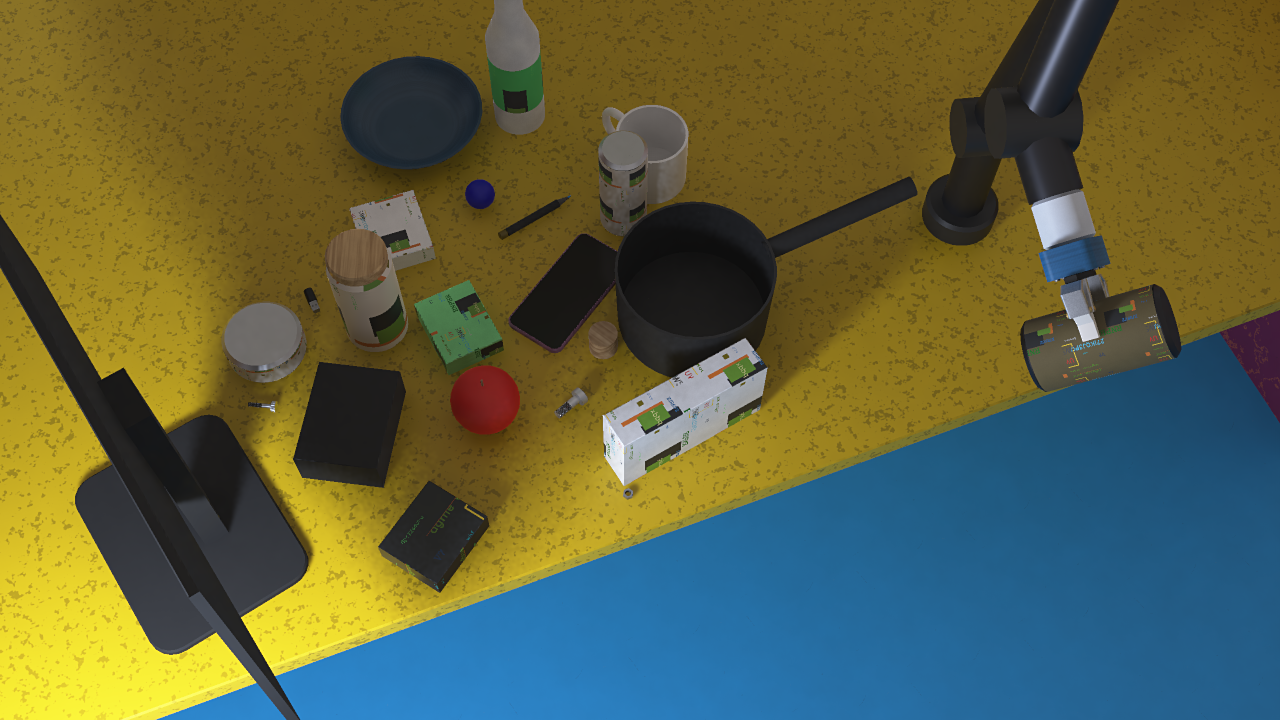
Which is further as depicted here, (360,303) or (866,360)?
(866,360)

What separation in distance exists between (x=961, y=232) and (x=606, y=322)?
1.351 feet

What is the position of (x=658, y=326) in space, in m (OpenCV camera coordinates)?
(0.020, -0.037, 1.585)

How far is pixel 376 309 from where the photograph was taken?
4.894ft

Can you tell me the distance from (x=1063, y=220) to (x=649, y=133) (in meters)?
0.575

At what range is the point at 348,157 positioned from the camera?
1695 millimetres

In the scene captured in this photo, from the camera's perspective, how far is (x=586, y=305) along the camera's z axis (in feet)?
5.224

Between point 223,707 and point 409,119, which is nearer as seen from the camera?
point 409,119

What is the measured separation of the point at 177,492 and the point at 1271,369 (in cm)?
165.3

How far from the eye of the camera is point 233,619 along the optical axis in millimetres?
1154

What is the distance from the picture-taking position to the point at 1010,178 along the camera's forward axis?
5.538ft

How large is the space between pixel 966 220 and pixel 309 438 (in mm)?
754

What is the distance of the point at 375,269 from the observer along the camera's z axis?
1.445 metres

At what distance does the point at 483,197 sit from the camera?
1636 millimetres

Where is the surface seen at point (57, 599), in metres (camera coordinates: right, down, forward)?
(-0.578, 0.238, 1.436)

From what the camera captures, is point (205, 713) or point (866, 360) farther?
point (205, 713)

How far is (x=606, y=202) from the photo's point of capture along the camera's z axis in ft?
5.231
